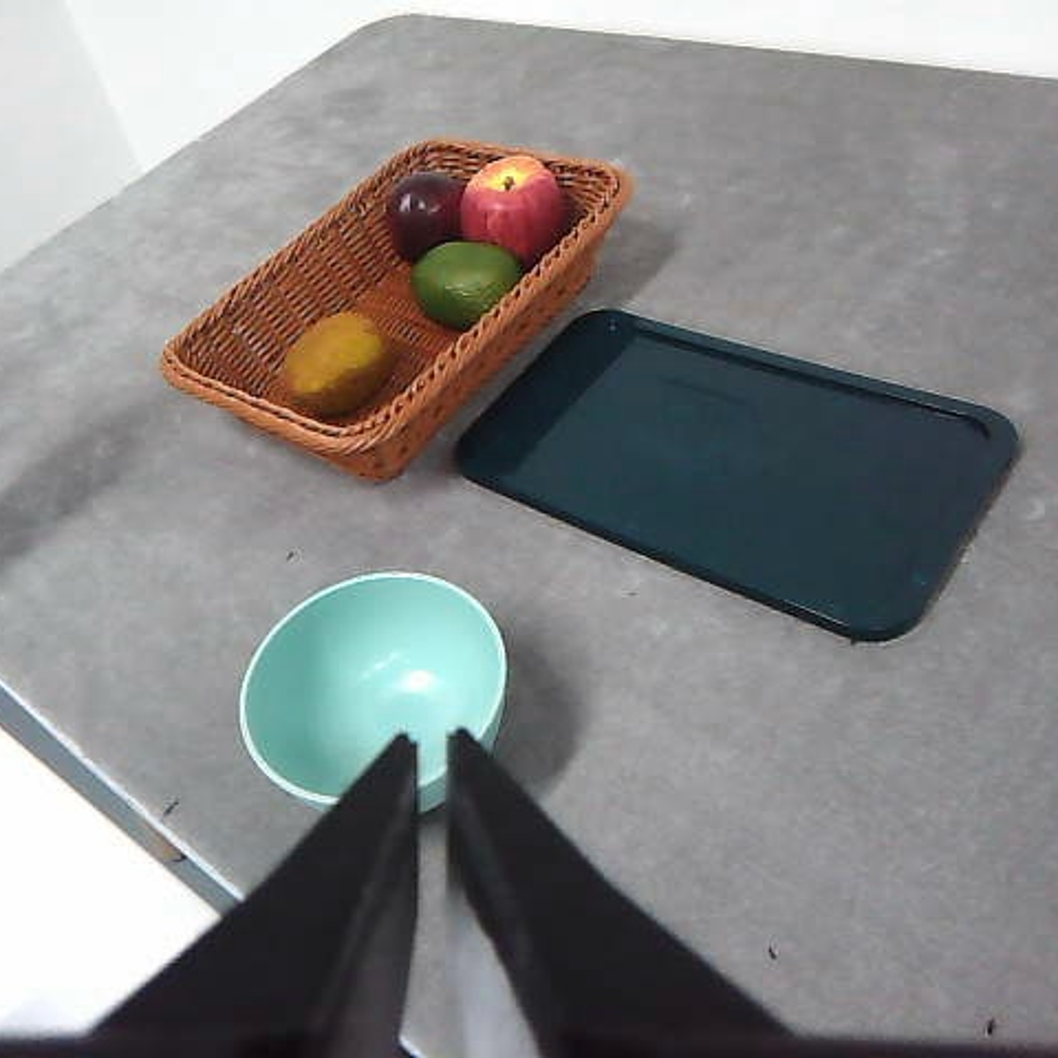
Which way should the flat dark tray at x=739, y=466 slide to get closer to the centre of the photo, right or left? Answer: Left.
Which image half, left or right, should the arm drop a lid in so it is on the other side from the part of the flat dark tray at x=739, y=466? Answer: Left.
